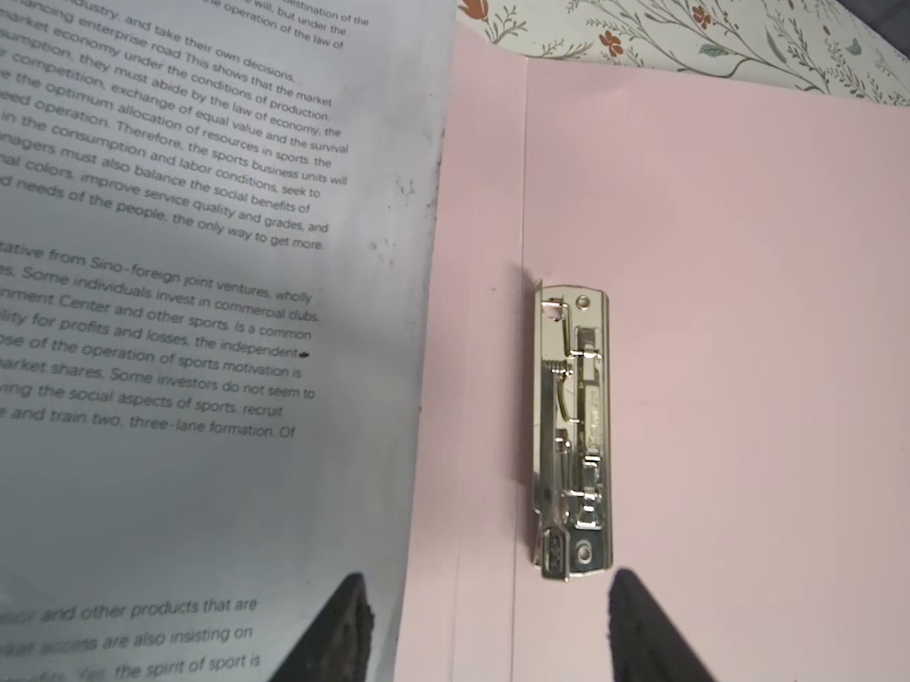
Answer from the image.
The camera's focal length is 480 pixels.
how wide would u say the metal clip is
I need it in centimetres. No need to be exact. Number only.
3
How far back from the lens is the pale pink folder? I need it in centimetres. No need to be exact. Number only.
19
